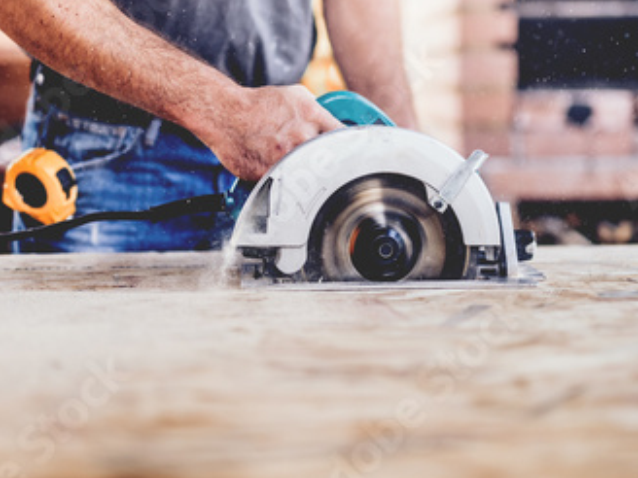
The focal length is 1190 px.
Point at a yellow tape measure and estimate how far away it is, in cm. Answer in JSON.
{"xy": [41, 185], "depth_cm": 121.6}
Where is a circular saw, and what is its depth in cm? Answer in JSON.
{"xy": [378, 208], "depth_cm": 106.4}
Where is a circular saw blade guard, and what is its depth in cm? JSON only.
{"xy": [354, 162], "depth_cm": 105.7}
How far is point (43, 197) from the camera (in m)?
1.219
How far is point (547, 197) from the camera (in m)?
2.244
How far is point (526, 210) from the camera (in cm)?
231.3
